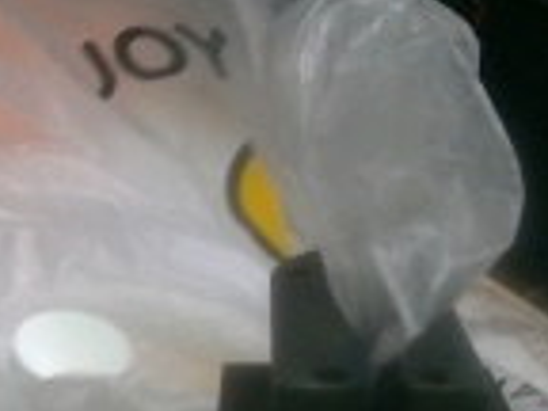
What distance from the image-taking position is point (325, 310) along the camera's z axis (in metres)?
0.099

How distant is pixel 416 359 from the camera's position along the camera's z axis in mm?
85

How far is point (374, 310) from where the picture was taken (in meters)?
0.095

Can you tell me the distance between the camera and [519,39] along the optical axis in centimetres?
200.9
